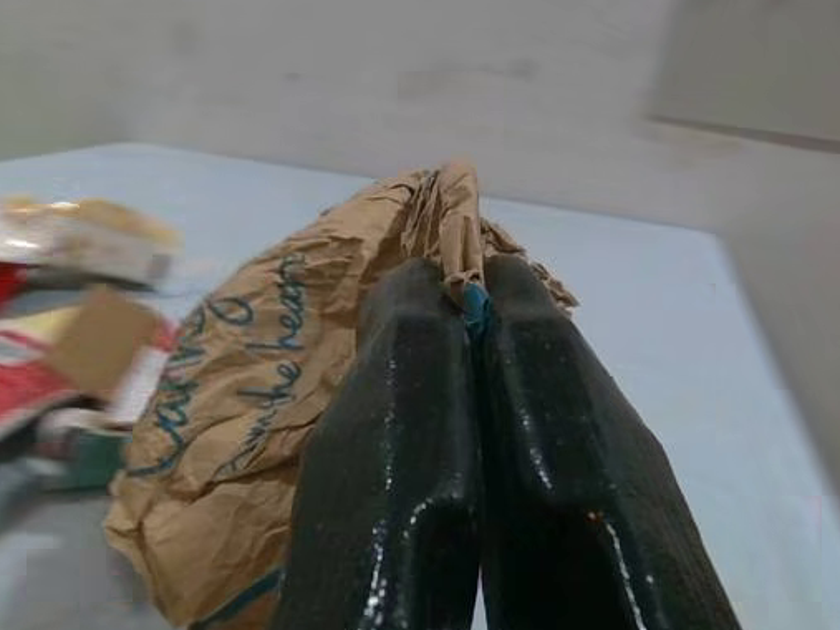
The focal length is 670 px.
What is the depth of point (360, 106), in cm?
86.4
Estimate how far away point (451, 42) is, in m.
0.833
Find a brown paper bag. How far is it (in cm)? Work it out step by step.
Position in the image: (204, 489)
Endpoints: (149, 589), (430, 171)
Apparent size = sqrt((430 - 149)**2 + (589 - 171)**2) = 504 px
Real size ~ 9.5 cm
Distance = focal length * real size / apparent size = 670 * 9.5 / 504 = 12.6 cm
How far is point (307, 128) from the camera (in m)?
0.886
